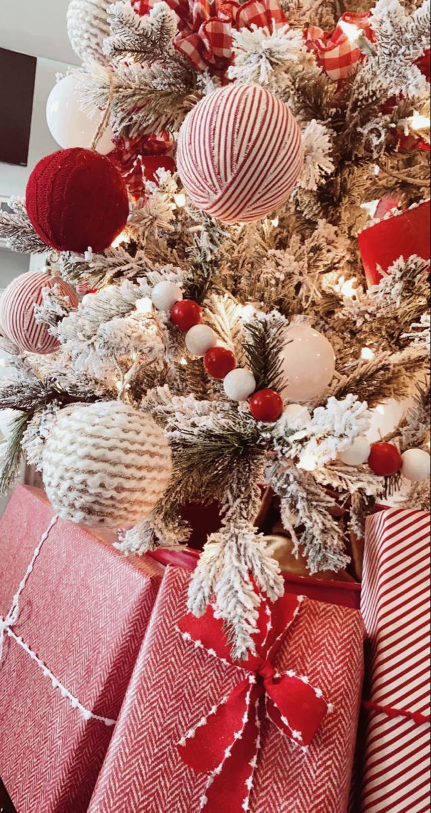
I'm wondering whether the red knit ball ornament at x=76, y=200 is less wide than 6 inches.
A) No B) Yes
-> B
I'm wondering whether the large striped ball ornament at x=240, y=153 is less wide than 2.4 inches.
A) No B) Yes
-> A
How far away from the viewer does the white glossy ball ornament at x=74, y=118 sit?
A) 53 inches B) 88 inches C) 19 inches D) 32 inches
-> D
What's the depth of the large striped ball ornament at x=240, y=153 in this frame?
A) 32 inches B) 22 inches C) 15 inches
-> B
The length of the white glossy ball ornament at x=74, y=118 is what?
A) 2 inches B) 7 inches C) 4 inches
-> C
